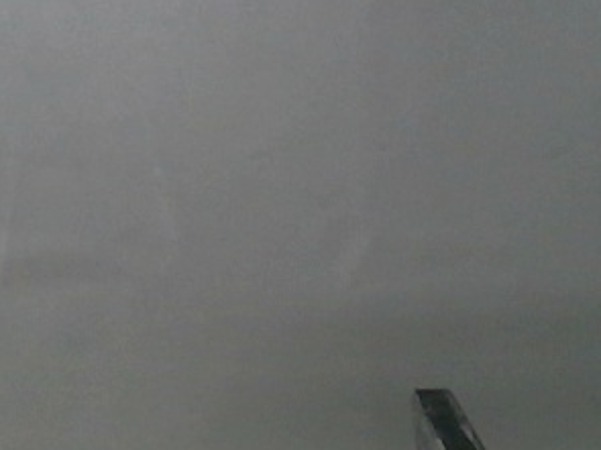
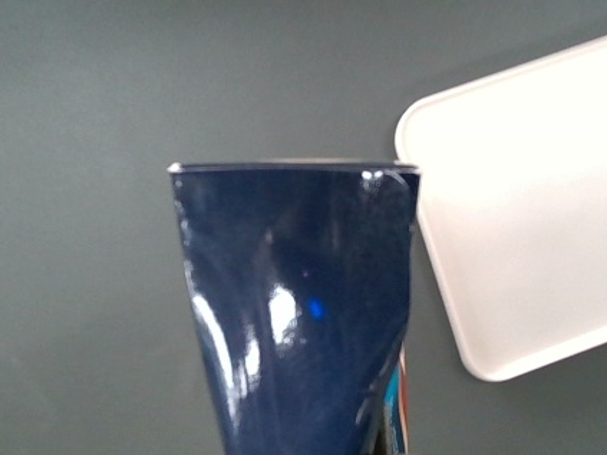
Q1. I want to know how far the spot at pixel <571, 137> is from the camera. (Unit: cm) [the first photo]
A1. about 54.5 cm

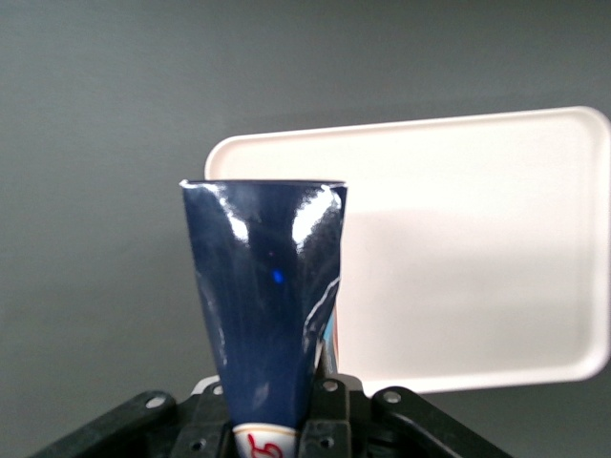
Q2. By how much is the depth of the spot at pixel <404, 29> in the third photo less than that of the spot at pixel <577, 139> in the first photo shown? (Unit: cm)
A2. 24.3 cm

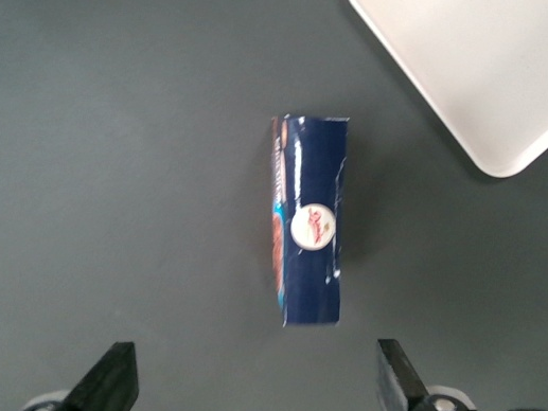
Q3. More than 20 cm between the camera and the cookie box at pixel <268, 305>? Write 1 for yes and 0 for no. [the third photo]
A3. 0

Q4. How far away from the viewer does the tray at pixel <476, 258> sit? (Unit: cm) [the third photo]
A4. about 32.5 cm

